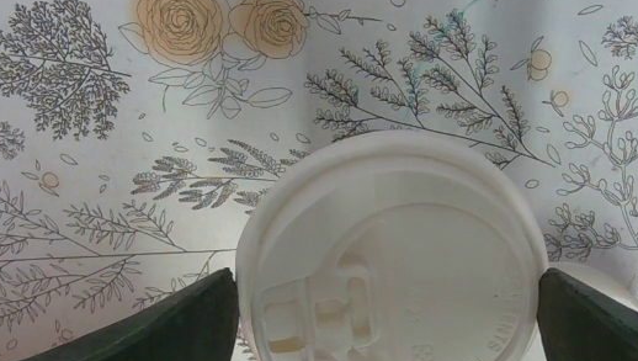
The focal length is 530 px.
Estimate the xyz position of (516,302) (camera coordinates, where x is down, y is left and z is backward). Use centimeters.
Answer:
(3.3, -5.4, -13.8)

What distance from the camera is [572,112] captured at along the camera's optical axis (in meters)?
0.237

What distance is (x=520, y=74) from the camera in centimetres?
23.6

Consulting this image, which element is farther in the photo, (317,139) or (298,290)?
(317,139)

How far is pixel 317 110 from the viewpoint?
0.821ft

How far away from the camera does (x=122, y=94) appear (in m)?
0.258

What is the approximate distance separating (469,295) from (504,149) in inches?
4.91

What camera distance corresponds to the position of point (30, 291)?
288mm

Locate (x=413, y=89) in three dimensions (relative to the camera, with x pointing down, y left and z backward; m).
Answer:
(-0.041, -0.044, -0.243)

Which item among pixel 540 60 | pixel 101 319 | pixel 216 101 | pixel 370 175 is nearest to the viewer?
pixel 370 175

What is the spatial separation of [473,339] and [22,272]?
23.9 centimetres

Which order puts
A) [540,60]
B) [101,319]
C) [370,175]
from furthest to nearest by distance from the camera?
1. [101,319]
2. [540,60]
3. [370,175]

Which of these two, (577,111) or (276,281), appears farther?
(577,111)

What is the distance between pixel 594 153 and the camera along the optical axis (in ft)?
0.787

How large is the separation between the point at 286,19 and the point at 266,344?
0.493 feet

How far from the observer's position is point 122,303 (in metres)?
0.285

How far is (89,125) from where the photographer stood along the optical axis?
263mm

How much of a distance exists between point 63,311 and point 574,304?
10.30 inches

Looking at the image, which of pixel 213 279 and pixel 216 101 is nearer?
pixel 213 279

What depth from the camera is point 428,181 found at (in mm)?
134

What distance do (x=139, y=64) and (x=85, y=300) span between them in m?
0.124

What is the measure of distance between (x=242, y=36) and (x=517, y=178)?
0.468 feet

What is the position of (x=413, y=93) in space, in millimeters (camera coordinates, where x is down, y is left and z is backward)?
(-40, -44, -243)
